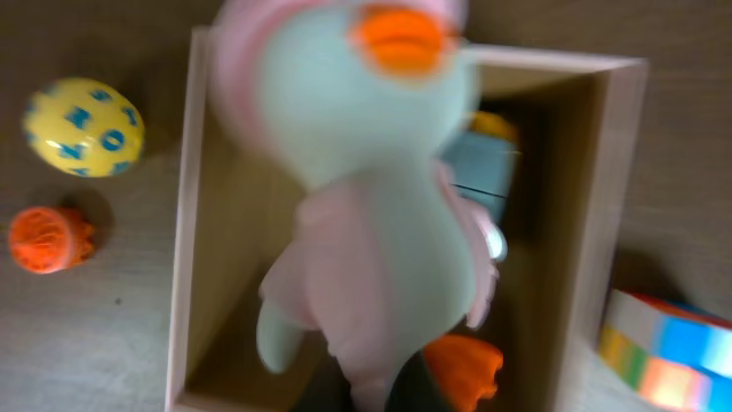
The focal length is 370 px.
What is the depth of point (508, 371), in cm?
24.1
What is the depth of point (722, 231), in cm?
23.3
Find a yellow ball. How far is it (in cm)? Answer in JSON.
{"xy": [82, 121], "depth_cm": 23.3}
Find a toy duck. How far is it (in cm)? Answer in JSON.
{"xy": [378, 227], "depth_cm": 7.3}
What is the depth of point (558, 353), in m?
0.162
